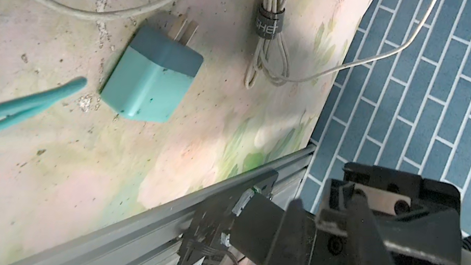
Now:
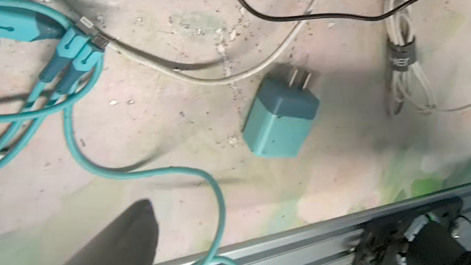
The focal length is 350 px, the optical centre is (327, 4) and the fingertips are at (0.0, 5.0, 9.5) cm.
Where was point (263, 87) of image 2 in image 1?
[137, 36]
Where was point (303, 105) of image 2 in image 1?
[187, 60]
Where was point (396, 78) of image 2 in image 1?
[260, 46]
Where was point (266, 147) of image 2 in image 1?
[142, 106]
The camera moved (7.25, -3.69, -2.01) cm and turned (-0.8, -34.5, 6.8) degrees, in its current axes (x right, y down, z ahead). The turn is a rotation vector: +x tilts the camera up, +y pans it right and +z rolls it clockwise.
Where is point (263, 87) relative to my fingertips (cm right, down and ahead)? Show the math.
Same point in image 1: (137, 36)
Lens distortion: small
Corrected for the turn = (137, 36) rotated by (0.8, 34.5, -6.8) degrees = (368, 35)
Disparity in x = 368 − 263 = 105 px
Pixels from centre = 368 − 327 = 41 px
Depth = (focal length × move right − pixels from centre × move ahead) / disparity = (350 × 7.25 − 41 × (-2.01)) / 105 = (2537.5 − (-82.41)) / 105 = 2619.91 / 105 = 25.0 cm
Right of the camera ≈ -4.6 cm
Down from the camera ≈ 5.5 cm
From the fingertips = (right, down, depth) − fingertips = (-4.6, 5.5, 25.0) − (0.0, 5.0, 9.5) = (-4.6, 0.5, 15.5) cm
Would the fingertips close on that exact spot? no
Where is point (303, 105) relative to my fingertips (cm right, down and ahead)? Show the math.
Same point in image 1: (187, 60)
Lens distortion: small
Corrected for the turn = (187, 60) rotated by (0.8, 34.5, -6.8) degrees = (412, 56)
Disparity in x = 412 − 303 = 109 px
Pixels from centre = 412 − 327 = 85 px
Depth = (focal length × move right − pixels from centre × move ahead) / disparity = (350 × 7.25 − 85 × (-2.01)) / 109 = (2537.5 − (-170.85)) / 109 = 2708.35 / 109 = 24.8 cm
Right of the camera ≈ -1.7 cm
Down from the camera ≈ 6.7 cm
From the fingertips = (right, down, depth) − fingertips = (-1.7, 6.7, 24.8) − (0.0, 5.0, 9.5) = (-1.7, 1.7, 15.3) cm
Would the fingertips close on that exact spot? no
